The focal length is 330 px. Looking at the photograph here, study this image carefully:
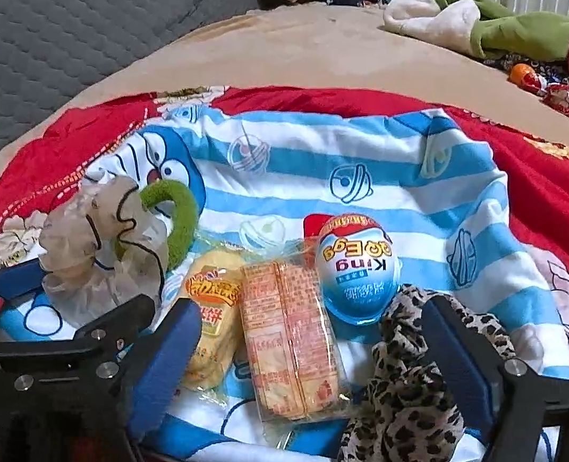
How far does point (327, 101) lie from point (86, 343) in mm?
318

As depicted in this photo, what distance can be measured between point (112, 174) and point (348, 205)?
18.8 cm

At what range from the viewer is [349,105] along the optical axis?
0.313 meters

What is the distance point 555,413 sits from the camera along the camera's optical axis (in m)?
0.050

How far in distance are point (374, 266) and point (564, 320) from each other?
148 millimetres

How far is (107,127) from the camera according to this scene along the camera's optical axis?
382 mm

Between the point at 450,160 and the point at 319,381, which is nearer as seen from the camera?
the point at 319,381

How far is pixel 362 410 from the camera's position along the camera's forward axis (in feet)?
0.434

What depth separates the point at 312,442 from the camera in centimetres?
13.6

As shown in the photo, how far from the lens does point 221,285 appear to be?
0.176 meters

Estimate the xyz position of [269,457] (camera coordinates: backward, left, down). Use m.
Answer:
(-0.111, 0.009, 0.093)

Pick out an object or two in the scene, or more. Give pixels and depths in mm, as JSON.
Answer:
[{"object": "orange snack pack", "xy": [290, 341], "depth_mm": 141}, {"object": "leopard cloth", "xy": [402, 394], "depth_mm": 112}]

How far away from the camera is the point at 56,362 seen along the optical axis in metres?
0.079

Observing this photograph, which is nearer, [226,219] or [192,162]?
[226,219]

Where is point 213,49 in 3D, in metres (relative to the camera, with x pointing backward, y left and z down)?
(-0.676, 0.178, -0.427)

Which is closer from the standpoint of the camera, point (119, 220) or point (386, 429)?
point (386, 429)

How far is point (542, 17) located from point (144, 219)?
81.9cm

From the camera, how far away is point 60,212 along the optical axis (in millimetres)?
182
